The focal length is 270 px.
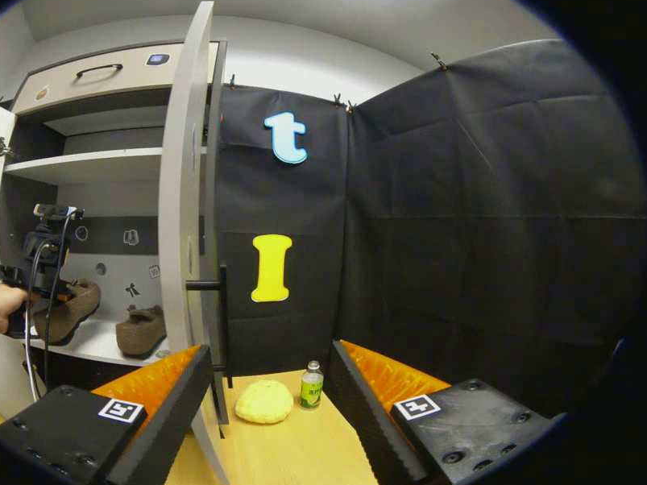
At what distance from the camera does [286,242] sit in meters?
1.145

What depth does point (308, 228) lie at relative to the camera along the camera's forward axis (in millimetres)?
1193

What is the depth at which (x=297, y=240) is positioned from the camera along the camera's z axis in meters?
1.173

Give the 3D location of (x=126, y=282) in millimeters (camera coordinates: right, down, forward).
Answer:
(-548, 139, 571)

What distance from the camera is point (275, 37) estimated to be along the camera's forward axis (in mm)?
1113

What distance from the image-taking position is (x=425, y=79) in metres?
0.751

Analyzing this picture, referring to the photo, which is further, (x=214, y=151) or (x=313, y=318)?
(x=313, y=318)

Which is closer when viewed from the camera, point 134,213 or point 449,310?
point 134,213

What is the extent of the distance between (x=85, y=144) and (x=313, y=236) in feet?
3.372

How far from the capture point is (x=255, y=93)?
1.028 m

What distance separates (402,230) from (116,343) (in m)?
1.001

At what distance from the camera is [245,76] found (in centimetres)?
101.8

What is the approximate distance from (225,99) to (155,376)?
1235mm

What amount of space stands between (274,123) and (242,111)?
0.539 ft

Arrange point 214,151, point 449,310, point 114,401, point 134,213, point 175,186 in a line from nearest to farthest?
point 114,401
point 175,186
point 214,151
point 134,213
point 449,310

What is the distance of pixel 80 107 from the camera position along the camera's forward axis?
0.952ft

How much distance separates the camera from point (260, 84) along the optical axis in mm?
1063

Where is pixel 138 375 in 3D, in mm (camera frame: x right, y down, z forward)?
(-80, 73, 81)

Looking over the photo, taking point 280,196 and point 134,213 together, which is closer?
point 134,213

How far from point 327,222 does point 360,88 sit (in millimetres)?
1038

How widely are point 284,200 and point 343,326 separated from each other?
774mm

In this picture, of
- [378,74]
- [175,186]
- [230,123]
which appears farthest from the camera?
[378,74]

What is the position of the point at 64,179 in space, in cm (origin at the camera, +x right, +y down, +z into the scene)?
(-66.0, -18.7, 39.8)
